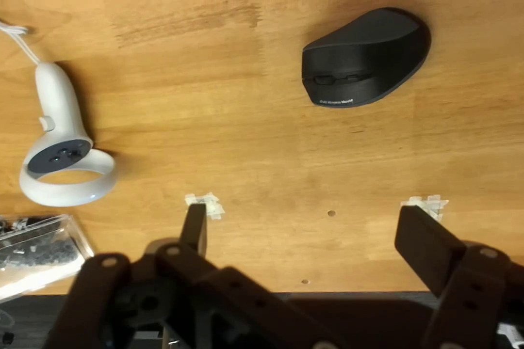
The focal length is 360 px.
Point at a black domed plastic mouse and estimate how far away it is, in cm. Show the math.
Position in the image: (365, 58)
Edges: (348, 23), (386, 95)
Size in pixels = √((386 − 348)² + (95 − 23)²) = 81 px
True size ≈ 6.8 cm
Distance = focal length × true size / size in pixels = 360 × 6.8 / 81 = 30.2 cm
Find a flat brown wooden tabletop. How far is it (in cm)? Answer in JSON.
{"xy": [236, 146], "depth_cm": 39.2}
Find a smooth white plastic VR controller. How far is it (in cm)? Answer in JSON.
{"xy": [59, 97], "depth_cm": 35.8}
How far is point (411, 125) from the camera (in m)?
0.35
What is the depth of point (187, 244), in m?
0.12
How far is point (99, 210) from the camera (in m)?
0.48
